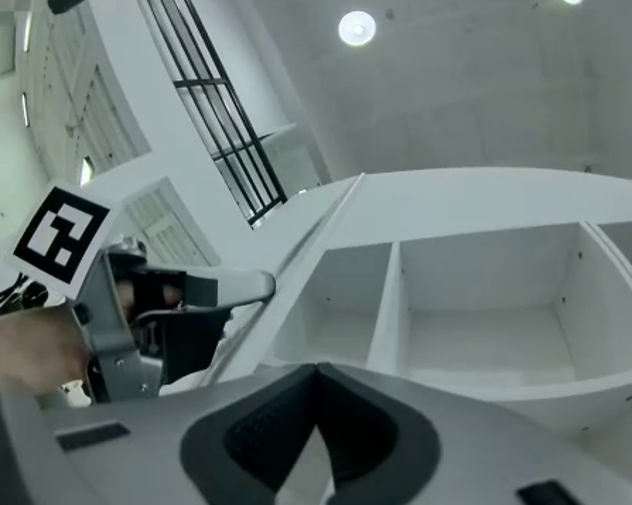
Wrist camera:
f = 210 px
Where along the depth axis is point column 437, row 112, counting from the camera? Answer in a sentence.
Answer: The estimated depth of point column 437, row 112 from the camera is 10.9 feet.
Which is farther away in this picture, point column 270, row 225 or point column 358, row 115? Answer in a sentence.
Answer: Depth comparison of point column 270, row 225 and point column 358, row 115: the farther is point column 358, row 115.
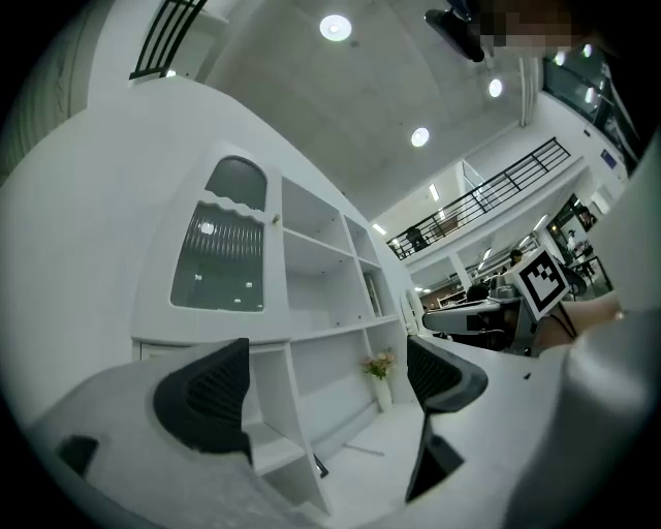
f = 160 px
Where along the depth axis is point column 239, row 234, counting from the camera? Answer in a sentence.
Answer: The estimated depth of point column 239, row 234 from the camera is 1.1 feet.
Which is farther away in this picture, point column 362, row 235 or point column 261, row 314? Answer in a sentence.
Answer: Depth comparison of point column 362, row 235 and point column 261, row 314: the farther is point column 362, row 235.
